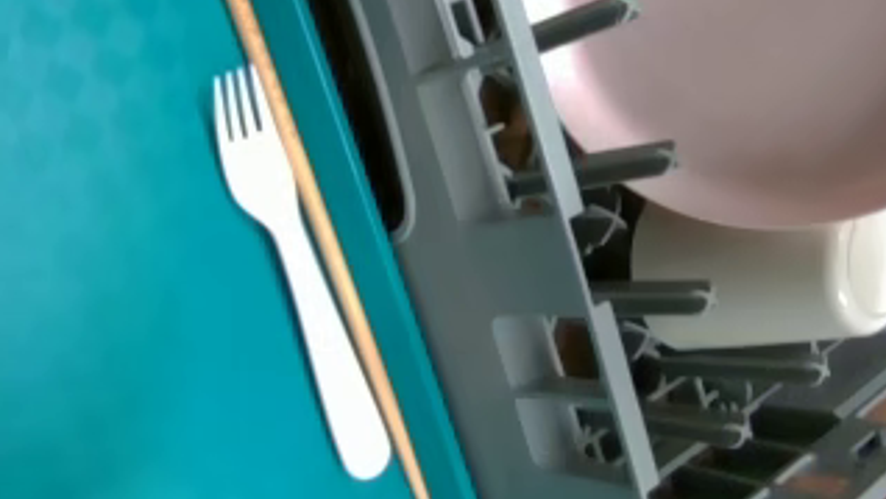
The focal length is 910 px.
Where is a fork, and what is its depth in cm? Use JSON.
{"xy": [257, 168], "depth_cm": 32.5}
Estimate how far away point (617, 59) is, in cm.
34.2
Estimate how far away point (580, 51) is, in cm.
34.6
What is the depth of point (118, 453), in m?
0.307
